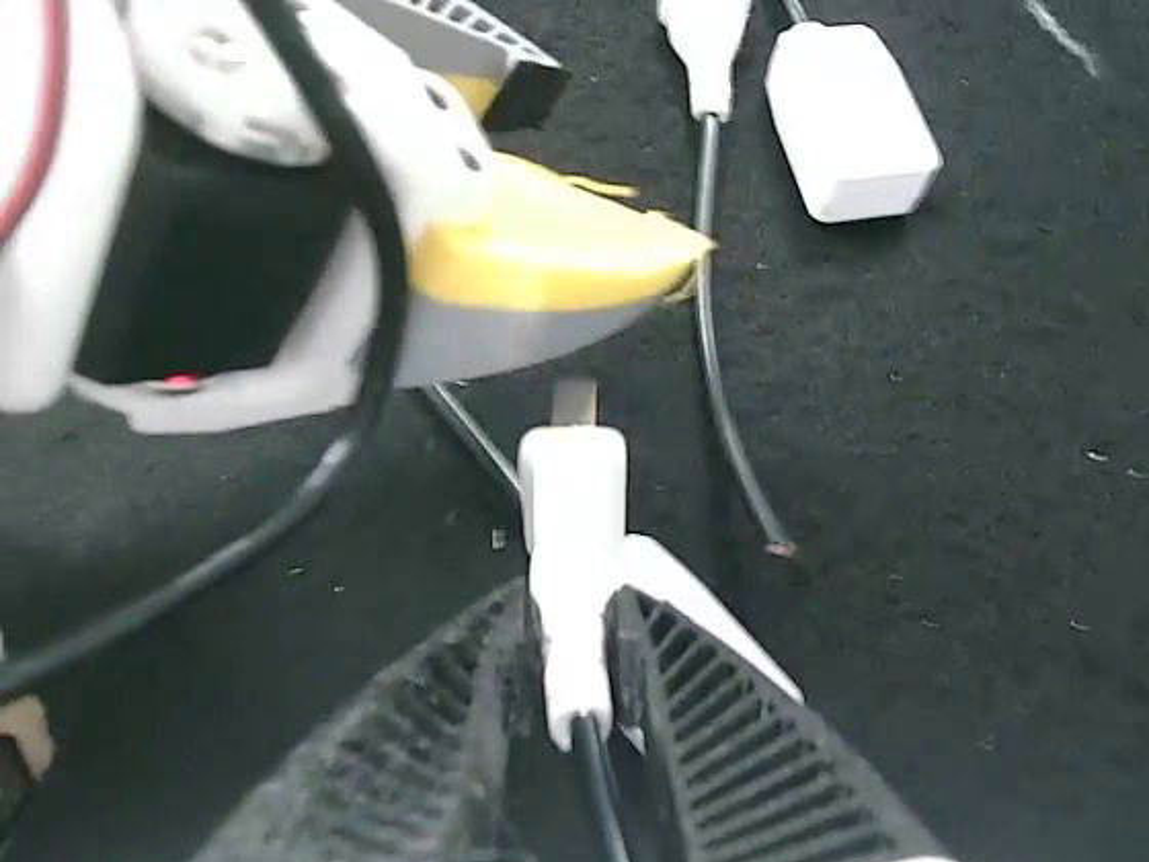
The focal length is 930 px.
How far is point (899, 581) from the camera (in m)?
0.219
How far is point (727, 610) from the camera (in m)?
0.213
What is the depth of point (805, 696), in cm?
20.9
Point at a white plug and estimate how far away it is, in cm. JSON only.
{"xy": [864, 154], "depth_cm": 22.8}
